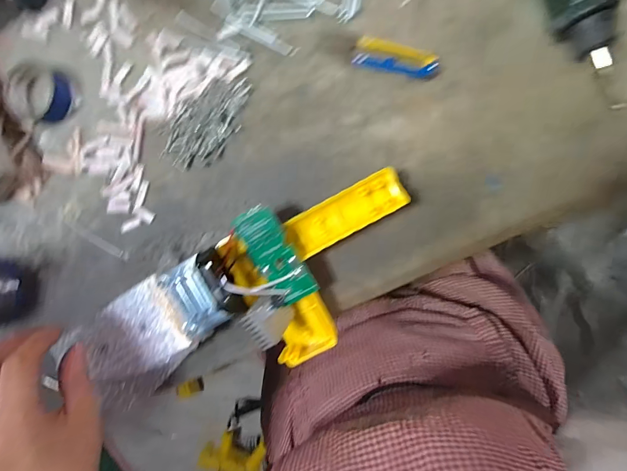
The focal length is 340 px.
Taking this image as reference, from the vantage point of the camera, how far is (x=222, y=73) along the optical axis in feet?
0.965

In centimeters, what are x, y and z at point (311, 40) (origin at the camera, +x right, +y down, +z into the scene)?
(-0.1, -16.6, 28.5)

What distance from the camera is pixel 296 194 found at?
0.962 feet

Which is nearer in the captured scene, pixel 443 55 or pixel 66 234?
pixel 443 55

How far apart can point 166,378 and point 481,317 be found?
1.196 ft

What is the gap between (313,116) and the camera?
289mm

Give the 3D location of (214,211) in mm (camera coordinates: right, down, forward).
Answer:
(-89, -22, 301)

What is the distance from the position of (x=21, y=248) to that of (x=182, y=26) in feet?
0.832

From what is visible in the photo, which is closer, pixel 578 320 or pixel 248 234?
pixel 248 234

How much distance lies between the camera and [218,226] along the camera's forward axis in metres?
0.301

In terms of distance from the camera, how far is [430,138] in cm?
27.9

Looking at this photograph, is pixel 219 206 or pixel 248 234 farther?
pixel 219 206

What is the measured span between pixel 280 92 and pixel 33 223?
26.1cm

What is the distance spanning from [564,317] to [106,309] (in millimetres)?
1229

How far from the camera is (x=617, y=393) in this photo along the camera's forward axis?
102.2 cm

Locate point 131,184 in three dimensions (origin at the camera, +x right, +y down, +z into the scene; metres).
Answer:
(-0.166, -0.047, 0.306)

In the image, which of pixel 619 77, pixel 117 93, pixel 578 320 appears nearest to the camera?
pixel 619 77

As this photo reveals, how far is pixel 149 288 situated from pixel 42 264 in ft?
0.409

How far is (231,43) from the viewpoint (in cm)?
29.2

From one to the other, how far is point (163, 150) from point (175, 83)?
0.061m

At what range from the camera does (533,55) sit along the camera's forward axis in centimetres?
26.0

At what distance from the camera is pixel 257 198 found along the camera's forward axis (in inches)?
11.71

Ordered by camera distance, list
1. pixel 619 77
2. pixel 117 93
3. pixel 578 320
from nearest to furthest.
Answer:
pixel 619 77
pixel 117 93
pixel 578 320
